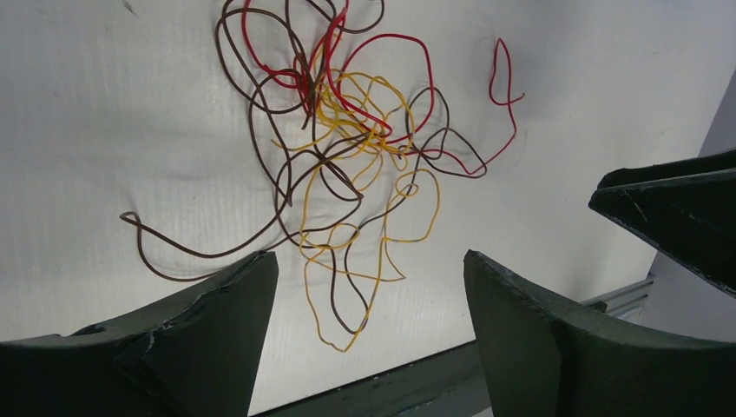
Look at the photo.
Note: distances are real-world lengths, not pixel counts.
dist point (313,372) to point (156,261): 7 inches
distant one of point (54,347), point (447,394): Point (447,394)
camera range to point (550,395): 3 inches
point (447,394) / point (550,395) distance: 16 inches
